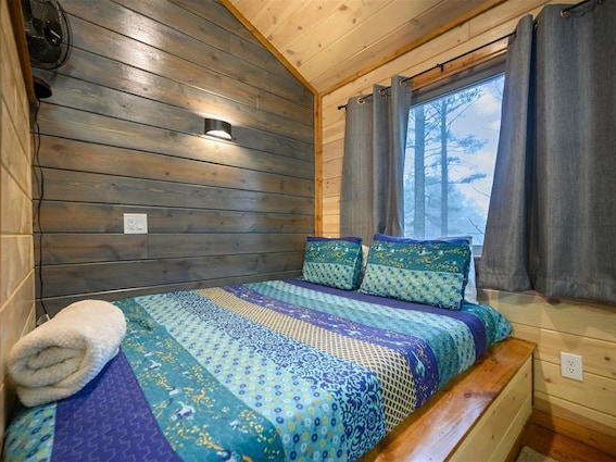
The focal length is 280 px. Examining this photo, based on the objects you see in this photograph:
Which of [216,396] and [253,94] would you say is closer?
[216,396]

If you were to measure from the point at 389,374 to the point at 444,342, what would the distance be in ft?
1.21

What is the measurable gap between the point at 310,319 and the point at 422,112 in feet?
5.61

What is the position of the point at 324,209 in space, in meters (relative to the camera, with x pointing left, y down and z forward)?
(-0.15, -0.20, 2.65)

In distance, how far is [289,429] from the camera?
0.60 metres

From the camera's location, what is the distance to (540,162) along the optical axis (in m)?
1.39

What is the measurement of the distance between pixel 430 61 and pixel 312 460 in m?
2.23

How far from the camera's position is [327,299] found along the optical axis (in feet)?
5.33

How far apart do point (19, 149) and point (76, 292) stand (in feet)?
2.75

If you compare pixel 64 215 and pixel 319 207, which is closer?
pixel 64 215

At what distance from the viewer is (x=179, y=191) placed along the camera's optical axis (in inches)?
71.9

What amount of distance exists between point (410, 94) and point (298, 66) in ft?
3.38

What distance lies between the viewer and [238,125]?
2.12 meters

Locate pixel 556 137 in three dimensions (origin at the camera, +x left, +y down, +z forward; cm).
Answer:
(-115, -43, 134)

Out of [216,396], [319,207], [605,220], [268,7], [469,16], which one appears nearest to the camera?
[216,396]

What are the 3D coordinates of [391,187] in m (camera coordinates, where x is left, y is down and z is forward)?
(-0.60, -0.31, 2.03)

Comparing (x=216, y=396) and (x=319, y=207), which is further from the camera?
(x=319, y=207)

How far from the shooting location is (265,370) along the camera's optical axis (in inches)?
31.3

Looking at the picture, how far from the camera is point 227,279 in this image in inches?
81.2

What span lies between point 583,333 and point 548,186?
2.35 ft

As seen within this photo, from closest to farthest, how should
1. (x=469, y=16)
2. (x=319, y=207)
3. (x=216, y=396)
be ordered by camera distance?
(x=216, y=396) < (x=469, y=16) < (x=319, y=207)

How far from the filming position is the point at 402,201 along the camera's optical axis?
79.6 inches
